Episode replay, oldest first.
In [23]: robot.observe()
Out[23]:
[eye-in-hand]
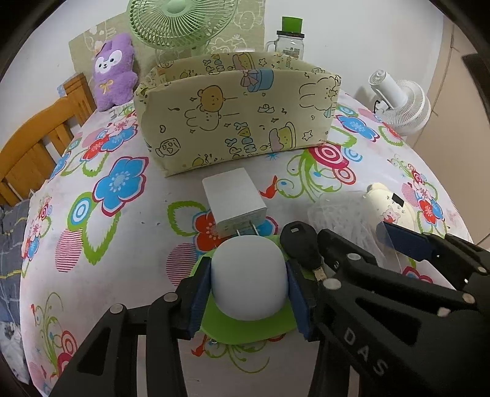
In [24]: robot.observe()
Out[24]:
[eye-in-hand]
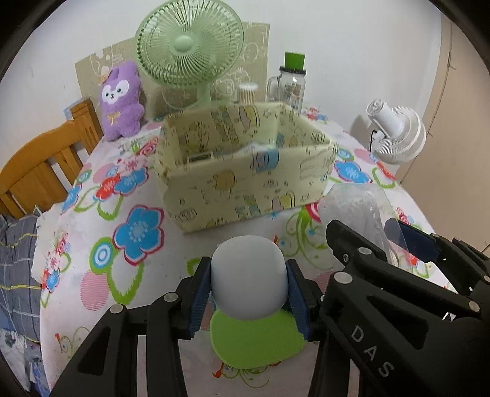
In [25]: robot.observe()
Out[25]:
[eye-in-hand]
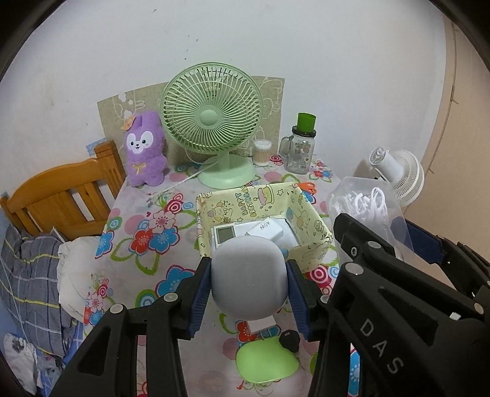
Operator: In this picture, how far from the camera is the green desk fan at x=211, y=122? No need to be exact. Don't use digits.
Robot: thirty-three centimetres
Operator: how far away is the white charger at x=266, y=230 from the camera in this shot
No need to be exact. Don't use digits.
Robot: thirty-six centimetres
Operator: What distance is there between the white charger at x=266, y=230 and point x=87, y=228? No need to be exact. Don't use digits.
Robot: eighty-one centimetres
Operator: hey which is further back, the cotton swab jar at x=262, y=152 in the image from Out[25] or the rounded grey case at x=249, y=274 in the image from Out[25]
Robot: the cotton swab jar
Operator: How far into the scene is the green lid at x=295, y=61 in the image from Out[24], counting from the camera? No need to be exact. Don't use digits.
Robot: thirty-five centimetres
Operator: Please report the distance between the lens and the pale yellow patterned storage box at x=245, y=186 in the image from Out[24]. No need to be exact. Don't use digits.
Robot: nineteen centimetres
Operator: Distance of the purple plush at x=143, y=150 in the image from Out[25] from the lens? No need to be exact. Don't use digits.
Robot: forty-five centimetres
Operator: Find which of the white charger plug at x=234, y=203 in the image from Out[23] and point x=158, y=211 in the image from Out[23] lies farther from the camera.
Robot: point x=158, y=211 in the image from Out[23]
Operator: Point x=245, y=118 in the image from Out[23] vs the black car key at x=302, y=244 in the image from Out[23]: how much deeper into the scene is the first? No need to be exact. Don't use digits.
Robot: two centimetres
